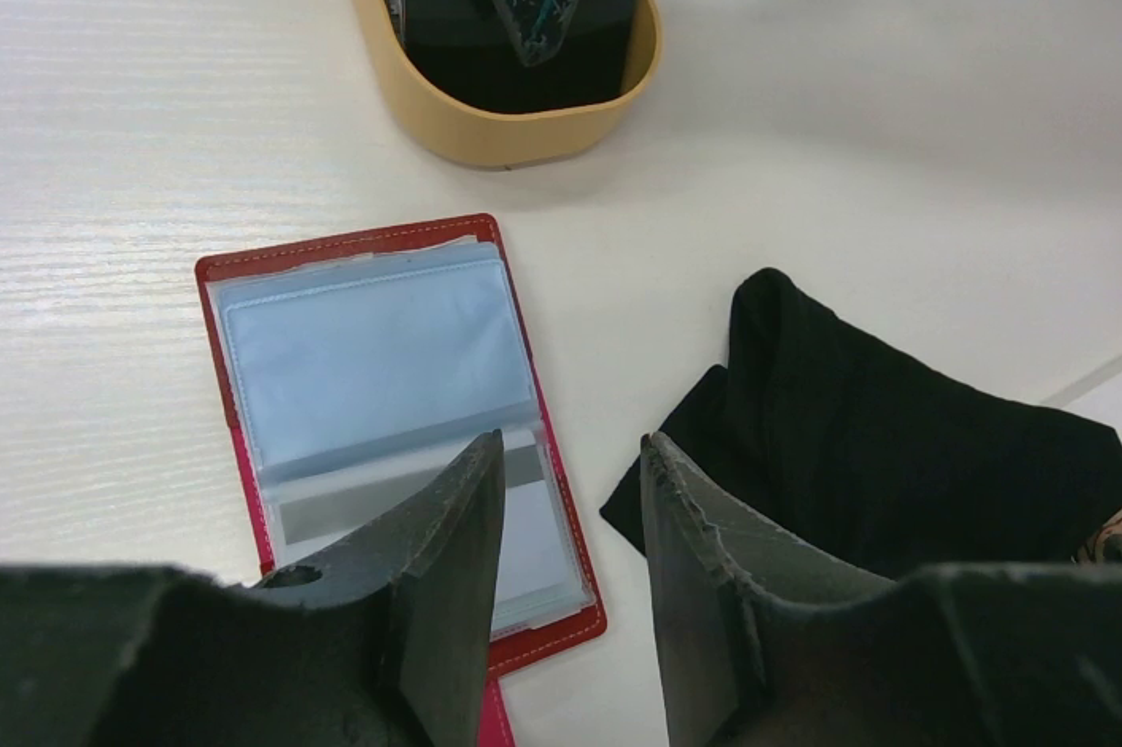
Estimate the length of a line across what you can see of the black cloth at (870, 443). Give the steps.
True span ≈ 17.5 cm
Edge pixels: (711, 369), (1081, 543)
Span in the image = √((1081 − 711)² + (543 − 369)²) = 409 px
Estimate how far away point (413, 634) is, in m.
0.066
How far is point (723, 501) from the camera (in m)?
0.103
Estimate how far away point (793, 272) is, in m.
0.305
